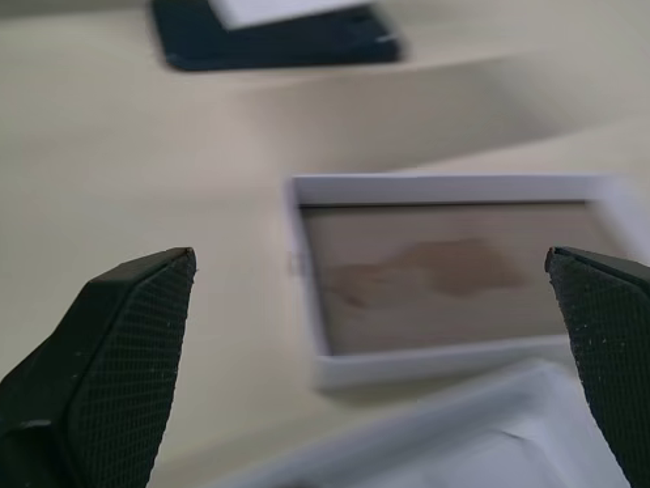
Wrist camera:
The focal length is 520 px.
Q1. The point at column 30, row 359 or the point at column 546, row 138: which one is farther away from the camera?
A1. the point at column 546, row 138

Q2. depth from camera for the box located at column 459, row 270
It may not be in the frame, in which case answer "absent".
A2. around 9.0 inches

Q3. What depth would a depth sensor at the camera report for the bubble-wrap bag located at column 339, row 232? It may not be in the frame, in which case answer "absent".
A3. absent

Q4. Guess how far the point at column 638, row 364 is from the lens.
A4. around 2.9 inches

